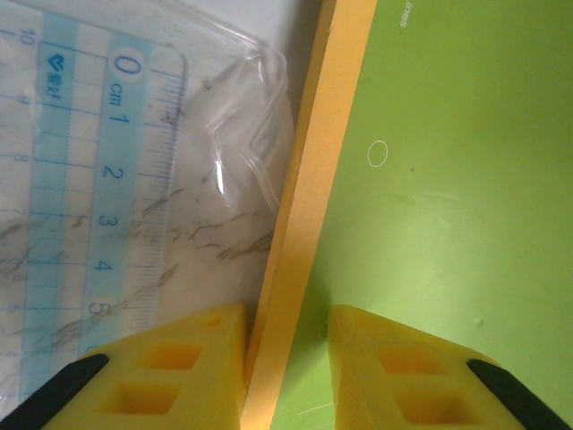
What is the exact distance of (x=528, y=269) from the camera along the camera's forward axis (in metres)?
0.127

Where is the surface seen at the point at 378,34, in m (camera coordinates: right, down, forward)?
(0.021, -0.040, 0.077)

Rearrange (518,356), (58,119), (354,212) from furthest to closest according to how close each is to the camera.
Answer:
(518,356), (354,212), (58,119)

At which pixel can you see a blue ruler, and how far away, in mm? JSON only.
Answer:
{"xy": [134, 197], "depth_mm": 71}

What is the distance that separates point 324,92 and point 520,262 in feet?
0.333

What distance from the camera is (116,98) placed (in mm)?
65

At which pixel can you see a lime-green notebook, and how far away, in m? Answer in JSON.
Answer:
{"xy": [448, 197], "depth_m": 0.099}

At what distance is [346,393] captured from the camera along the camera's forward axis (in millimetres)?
70

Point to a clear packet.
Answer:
[235,107]

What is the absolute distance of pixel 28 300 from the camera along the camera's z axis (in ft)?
0.224

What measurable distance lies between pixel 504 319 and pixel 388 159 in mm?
89

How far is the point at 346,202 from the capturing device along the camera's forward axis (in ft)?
0.282

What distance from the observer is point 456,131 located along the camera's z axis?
0.093 meters

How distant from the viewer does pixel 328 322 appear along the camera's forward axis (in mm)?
96

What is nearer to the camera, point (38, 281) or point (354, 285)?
point (38, 281)

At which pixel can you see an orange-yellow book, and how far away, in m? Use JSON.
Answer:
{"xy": [295, 224], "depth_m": 0.076}

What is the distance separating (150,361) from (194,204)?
0.032 m

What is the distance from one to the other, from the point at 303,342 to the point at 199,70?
0.071 m

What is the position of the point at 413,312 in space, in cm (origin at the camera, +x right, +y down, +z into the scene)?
(4.0, 3.0, 10.8)

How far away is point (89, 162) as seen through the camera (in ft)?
0.216

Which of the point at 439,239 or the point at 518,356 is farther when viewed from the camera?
the point at 518,356
